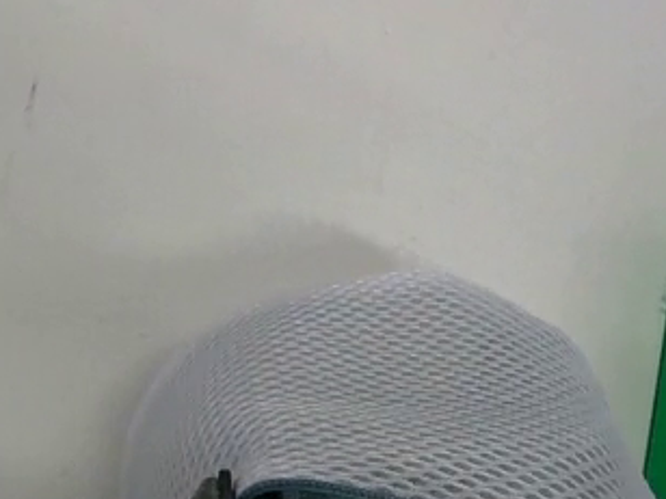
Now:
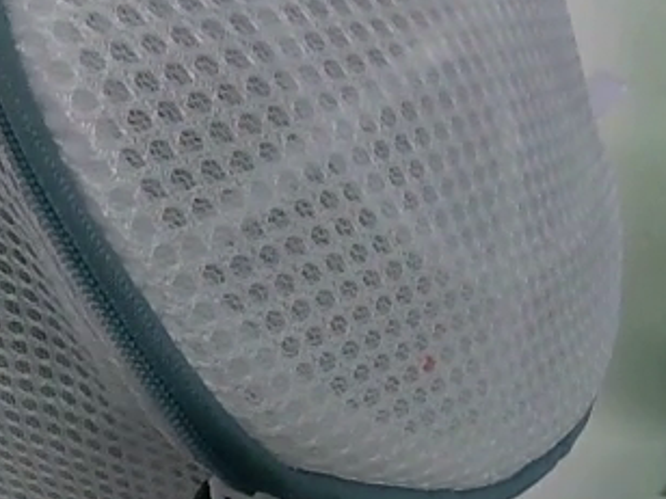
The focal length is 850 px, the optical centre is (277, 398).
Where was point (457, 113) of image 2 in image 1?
out of view
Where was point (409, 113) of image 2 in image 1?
out of view
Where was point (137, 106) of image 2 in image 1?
out of view
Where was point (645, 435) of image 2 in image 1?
out of view
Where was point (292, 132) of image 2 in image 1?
out of view
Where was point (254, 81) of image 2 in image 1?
out of view
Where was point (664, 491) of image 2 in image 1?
out of view
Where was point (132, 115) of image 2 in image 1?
out of view
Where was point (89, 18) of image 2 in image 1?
out of view
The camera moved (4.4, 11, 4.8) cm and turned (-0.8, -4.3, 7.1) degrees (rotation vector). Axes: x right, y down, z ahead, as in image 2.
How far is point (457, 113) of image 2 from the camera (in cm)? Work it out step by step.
Same point in image 1: out of view, so can't triangulate
Depth by eye ≈ 13.4 cm
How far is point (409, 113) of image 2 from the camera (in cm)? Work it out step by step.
Same point in image 1: out of view, so can't triangulate
Depth by eye ≈ 12.7 cm
